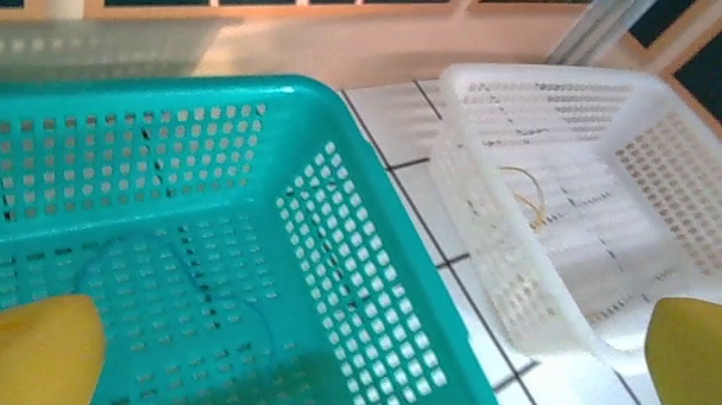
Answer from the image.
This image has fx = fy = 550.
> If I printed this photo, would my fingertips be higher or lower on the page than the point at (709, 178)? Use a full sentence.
The fingertips are lower in the photo.
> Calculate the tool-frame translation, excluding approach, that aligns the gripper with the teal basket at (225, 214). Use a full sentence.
To center the teal basket at (225, 214) on the tool axis, the gripper moves 10.6 cm left and 16.9 cm down.
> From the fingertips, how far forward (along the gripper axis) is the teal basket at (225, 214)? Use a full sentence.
Along the gripper's pointing direction, the teal basket at (225, 214) lies ahead of the fingertips by 26.6 cm.
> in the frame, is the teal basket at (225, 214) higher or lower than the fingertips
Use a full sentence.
The teal basket at (225, 214) is higher in the frame.
